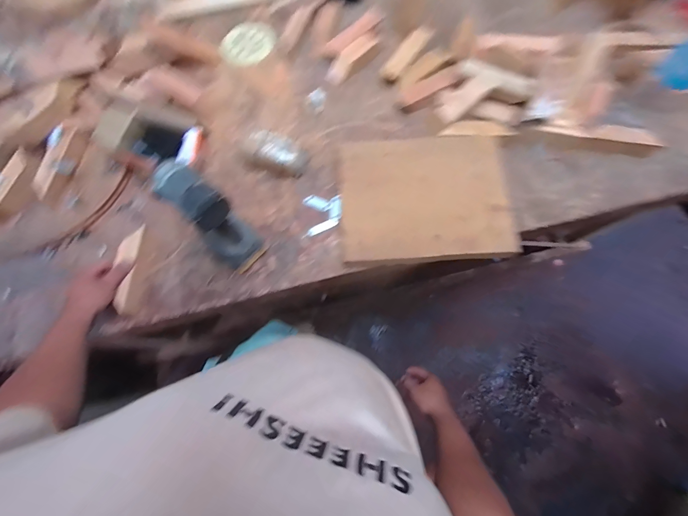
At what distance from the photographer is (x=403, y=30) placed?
74.9 cm

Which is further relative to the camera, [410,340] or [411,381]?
[410,340]

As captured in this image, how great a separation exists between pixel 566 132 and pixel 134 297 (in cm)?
92.2

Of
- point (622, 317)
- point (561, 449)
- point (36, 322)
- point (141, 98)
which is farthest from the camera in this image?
point (622, 317)

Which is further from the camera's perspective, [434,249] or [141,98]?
[141,98]

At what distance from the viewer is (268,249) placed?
0.637 m

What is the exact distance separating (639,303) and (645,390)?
42.1 centimetres

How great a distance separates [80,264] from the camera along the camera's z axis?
2.092ft

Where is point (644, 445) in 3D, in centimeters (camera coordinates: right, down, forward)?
(123.0, 76.6, 130.2)

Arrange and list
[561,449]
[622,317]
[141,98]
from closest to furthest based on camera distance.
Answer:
[141,98] < [561,449] < [622,317]

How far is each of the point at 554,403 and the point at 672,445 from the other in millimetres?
507

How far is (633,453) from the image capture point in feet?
4.196

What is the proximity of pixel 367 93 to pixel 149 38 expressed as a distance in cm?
48.9

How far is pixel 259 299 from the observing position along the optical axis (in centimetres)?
133.7

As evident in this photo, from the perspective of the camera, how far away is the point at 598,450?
123.6 centimetres

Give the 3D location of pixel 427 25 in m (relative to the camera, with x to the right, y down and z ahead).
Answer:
(0.198, -0.550, 0.752)

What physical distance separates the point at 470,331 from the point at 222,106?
125.8 centimetres

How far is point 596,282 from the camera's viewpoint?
5.381ft

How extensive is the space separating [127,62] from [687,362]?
7.560 ft

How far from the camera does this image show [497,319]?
4.557ft

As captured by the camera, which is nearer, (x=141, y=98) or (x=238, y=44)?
(x=141, y=98)

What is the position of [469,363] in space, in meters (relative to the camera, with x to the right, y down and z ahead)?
(0.545, 0.458, 1.377)

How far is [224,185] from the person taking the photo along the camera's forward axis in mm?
675
